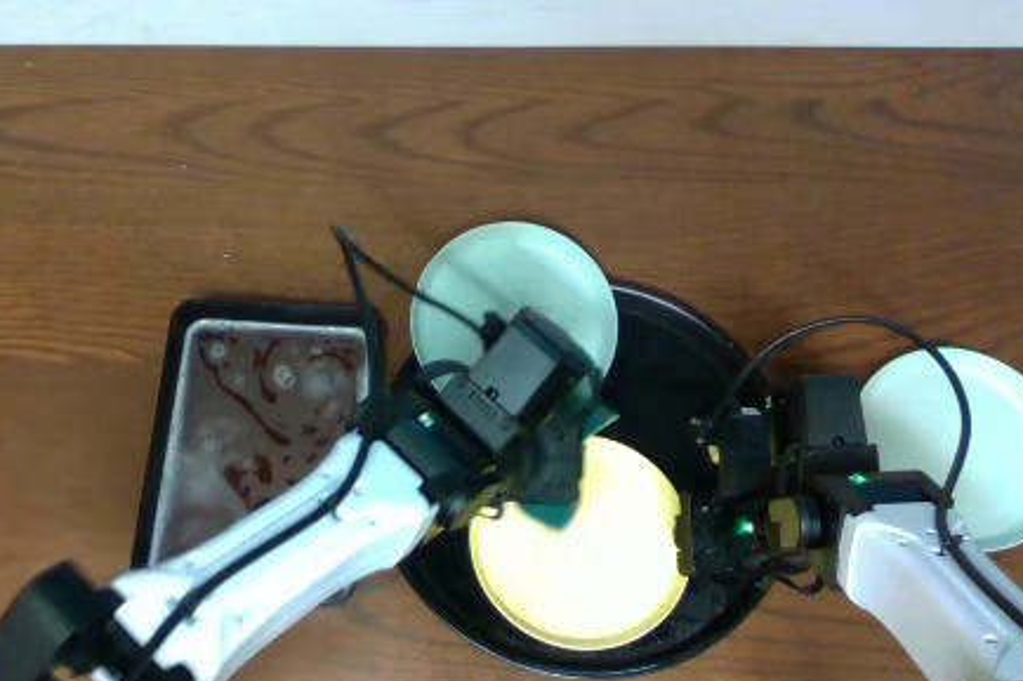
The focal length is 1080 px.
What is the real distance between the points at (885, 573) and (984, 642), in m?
0.092
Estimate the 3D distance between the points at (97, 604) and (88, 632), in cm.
3.5
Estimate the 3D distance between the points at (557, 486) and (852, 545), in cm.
19.3
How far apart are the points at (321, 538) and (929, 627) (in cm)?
30.9
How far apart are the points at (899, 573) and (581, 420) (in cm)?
22.4
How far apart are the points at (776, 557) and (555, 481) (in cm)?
16.9
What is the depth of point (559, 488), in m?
0.730
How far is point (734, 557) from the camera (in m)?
0.801
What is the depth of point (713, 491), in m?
0.807
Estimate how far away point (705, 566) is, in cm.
79.7
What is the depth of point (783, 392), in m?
0.734
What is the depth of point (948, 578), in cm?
54.6
